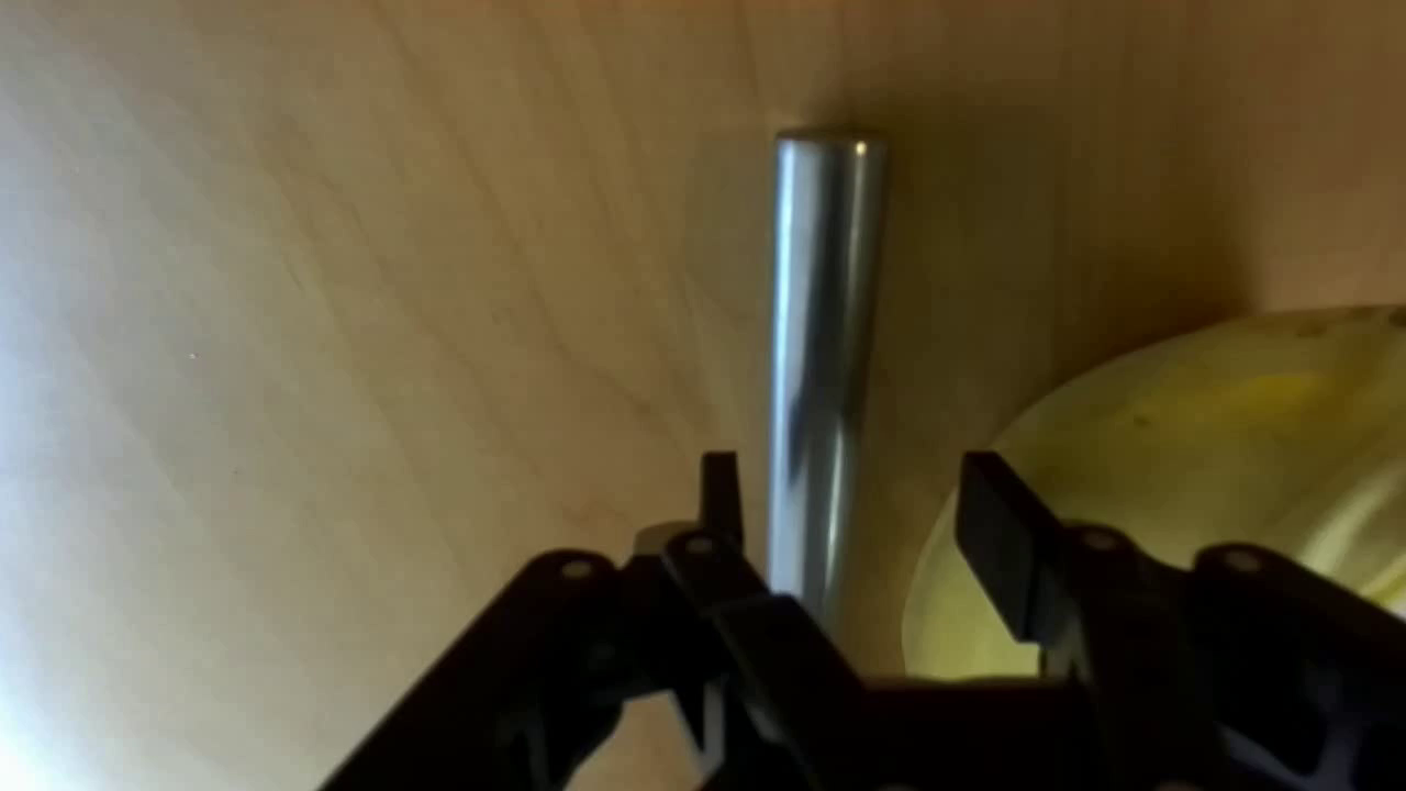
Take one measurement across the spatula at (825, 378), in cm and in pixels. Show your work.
Actual span ~ 2.0 cm
Edges: (771, 376), (865, 380)
Span in the image = sqrt((865 - 771)**2 + (380 - 376)**2) = 94 px
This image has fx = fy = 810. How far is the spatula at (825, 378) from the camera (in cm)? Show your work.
Depth = focal length * actual span / span in the image = 810 * 2.0 / 94 = 17.2 cm
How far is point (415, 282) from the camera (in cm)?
18.6
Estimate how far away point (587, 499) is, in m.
0.22
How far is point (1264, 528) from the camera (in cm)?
13.6
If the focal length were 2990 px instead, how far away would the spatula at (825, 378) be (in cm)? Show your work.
Depth = focal length * actual span / span in the image = 2990 * 2.0 / 94 = 63.6 cm
